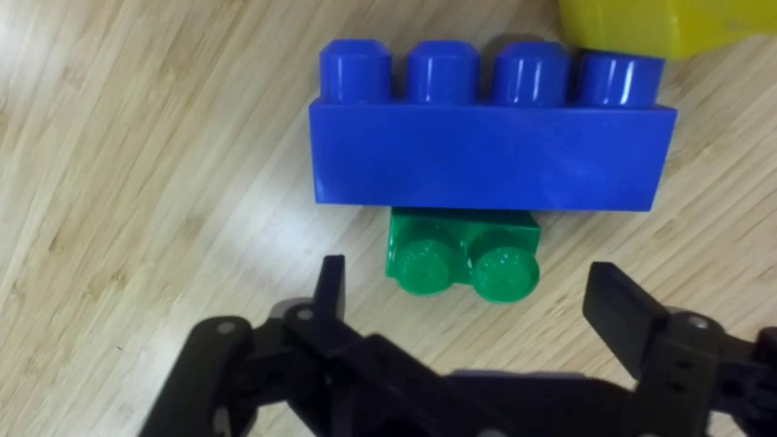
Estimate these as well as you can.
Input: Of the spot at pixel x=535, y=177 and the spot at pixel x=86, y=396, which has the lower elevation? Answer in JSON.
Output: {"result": "spot at pixel x=86, y=396"}
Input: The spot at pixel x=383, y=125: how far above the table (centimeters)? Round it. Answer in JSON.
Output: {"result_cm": 3}
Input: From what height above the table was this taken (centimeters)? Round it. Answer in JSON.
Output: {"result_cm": 18}
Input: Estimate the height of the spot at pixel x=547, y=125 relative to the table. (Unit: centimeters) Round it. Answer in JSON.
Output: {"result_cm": 3}
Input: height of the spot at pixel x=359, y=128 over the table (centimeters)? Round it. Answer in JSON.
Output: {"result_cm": 3}
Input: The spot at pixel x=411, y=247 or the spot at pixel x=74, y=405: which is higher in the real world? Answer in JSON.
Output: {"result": "spot at pixel x=411, y=247"}
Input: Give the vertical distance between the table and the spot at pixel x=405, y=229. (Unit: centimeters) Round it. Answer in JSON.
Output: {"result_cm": 2}
